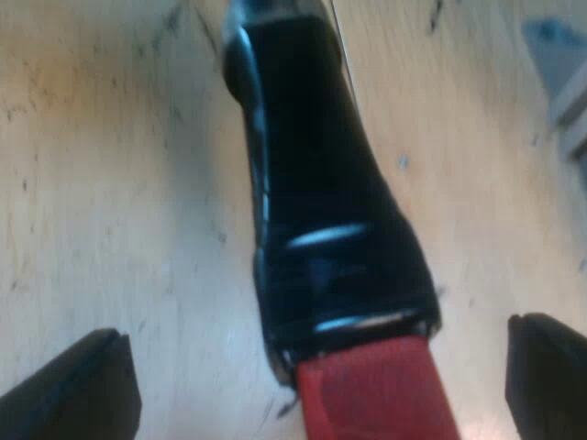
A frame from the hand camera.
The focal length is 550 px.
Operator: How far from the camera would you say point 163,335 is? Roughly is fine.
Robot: 26 cm, roughly.
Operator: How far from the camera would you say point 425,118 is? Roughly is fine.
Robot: 29 cm, roughly.
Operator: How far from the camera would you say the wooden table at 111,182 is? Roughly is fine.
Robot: 28 cm, roughly.
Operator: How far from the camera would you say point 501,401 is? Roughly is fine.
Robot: 25 cm, roughly.
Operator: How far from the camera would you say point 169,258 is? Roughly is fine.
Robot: 27 cm, roughly.
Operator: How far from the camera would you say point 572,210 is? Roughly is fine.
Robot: 27 cm, roughly.
